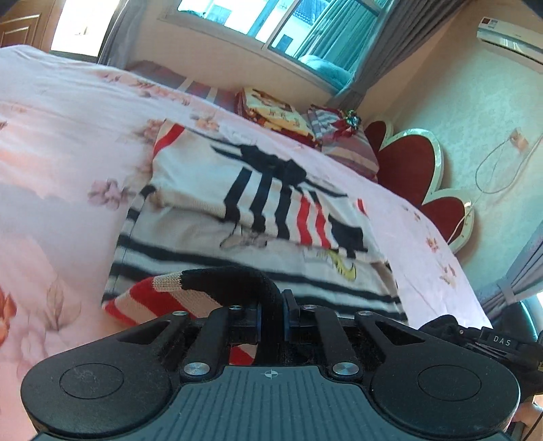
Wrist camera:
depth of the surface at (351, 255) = 16.3 in
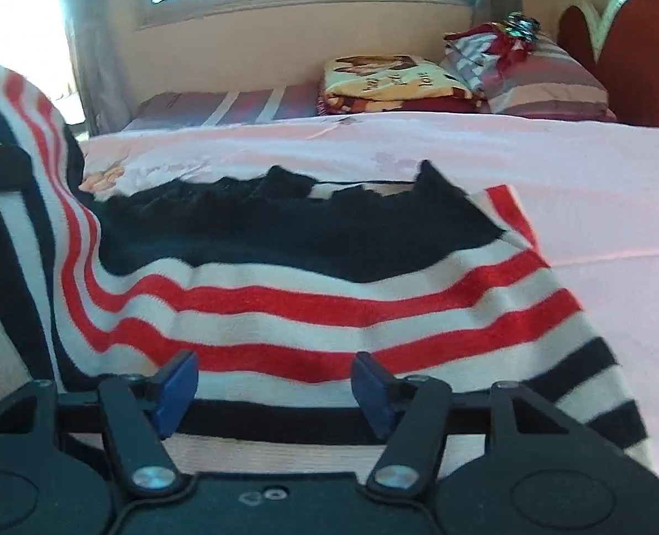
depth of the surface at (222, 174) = 14.5 in
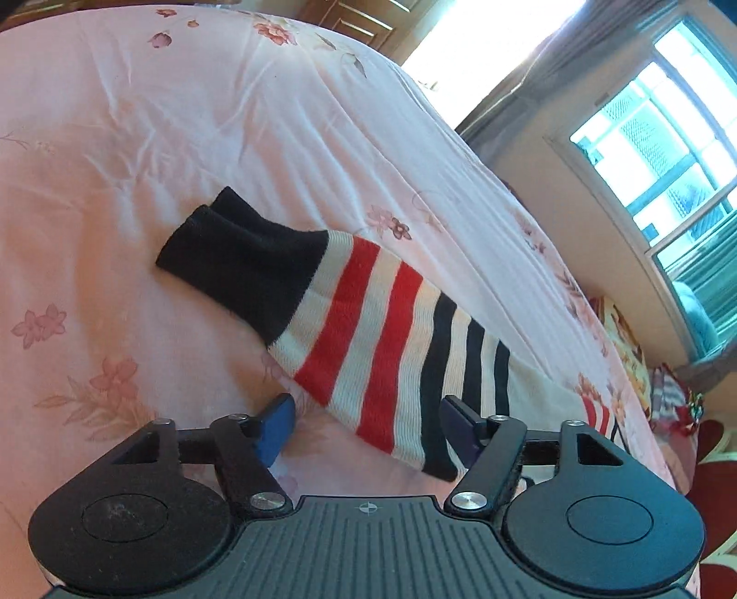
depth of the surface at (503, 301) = 11.7 in
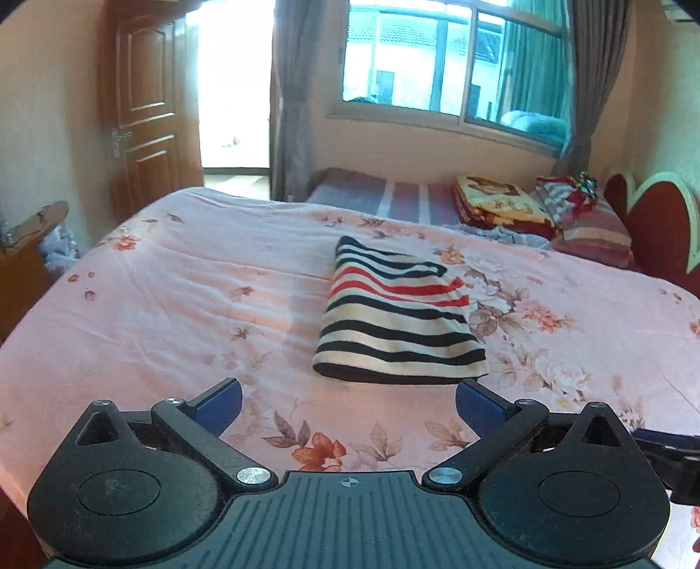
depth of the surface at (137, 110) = 58.4 in
